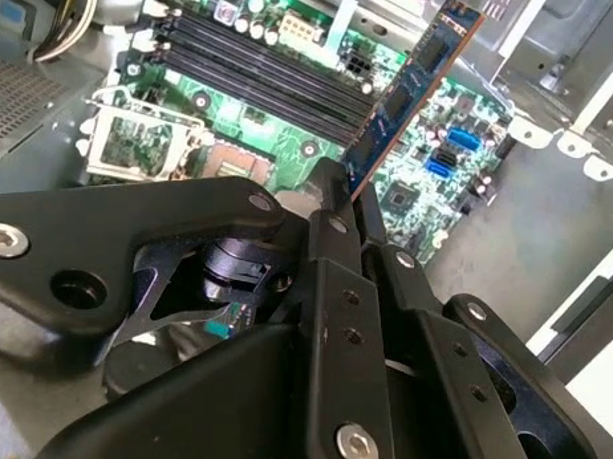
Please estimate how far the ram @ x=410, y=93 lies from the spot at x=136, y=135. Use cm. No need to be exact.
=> 24 centimeters
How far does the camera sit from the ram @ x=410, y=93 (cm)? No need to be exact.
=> 14 centimeters
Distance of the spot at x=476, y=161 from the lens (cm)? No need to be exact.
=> 35 centimeters
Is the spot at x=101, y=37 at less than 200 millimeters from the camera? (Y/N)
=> N
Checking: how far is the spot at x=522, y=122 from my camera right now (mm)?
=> 184 millimeters
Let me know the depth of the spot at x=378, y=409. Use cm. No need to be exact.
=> 7 centimeters
